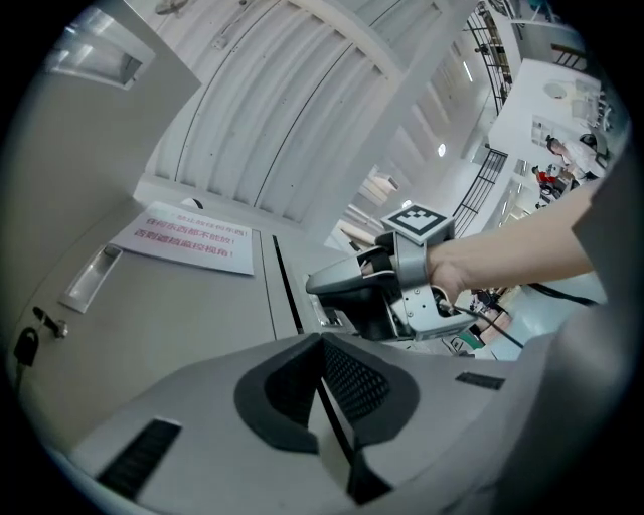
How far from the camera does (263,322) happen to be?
0.538 feet

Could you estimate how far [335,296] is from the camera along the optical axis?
0.184 m

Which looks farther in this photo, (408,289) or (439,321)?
(408,289)

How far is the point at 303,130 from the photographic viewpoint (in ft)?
3.426

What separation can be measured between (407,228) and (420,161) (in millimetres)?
6585

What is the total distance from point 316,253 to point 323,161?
1.223 meters

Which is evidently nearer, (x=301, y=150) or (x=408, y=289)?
(x=408, y=289)

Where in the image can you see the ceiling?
(263, 102)

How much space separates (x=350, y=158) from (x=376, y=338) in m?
1.327

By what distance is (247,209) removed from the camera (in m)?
1.188

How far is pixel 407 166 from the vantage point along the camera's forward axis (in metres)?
4.468

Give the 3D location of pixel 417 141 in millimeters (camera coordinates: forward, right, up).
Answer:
(3978, 3328, 3893)

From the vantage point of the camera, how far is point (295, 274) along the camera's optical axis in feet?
0.903

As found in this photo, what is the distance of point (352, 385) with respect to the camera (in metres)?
0.069

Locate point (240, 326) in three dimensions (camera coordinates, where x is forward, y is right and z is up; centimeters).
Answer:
(14.5, -8.6, -7.9)

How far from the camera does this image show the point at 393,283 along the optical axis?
15.4 centimetres

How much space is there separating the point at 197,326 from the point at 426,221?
26.1 centimetres

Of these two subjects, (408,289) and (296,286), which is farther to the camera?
(296,286)
